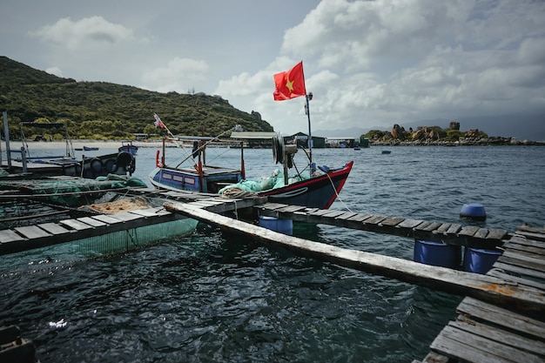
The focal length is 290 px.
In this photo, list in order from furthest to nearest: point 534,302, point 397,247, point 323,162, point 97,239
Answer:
point 323,162
point 397,247
point 97,239
point 534,302

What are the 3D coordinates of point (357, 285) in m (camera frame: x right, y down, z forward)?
(2.24, 2.75, 7.66)

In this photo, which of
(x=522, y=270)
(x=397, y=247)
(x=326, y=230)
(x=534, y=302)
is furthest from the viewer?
(x=326, y=230)

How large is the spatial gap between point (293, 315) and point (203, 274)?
3193mm

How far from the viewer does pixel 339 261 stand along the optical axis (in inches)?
206

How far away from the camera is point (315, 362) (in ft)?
16.1

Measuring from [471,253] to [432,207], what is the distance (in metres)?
13.3

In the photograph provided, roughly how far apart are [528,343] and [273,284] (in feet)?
17.8

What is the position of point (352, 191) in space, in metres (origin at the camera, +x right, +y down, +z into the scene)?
(7.04, 0.92, 25.66)

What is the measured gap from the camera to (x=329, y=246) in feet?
18.7

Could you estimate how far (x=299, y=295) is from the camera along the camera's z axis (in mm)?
7148

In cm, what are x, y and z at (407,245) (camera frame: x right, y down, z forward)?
(520, 246, 1123)

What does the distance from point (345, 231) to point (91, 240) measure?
31.9 ft

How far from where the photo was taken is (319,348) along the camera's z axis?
528 centimetres

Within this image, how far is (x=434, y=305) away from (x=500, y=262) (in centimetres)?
205

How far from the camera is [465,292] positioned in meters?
4.12

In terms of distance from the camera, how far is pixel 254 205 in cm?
1123

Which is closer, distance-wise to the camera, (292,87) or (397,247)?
(397,247)

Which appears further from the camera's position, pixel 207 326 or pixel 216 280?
pixel 216 280

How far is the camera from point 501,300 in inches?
151

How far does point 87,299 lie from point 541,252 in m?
9.84

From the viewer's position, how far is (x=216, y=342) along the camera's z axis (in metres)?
5.41

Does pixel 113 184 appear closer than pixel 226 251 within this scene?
No
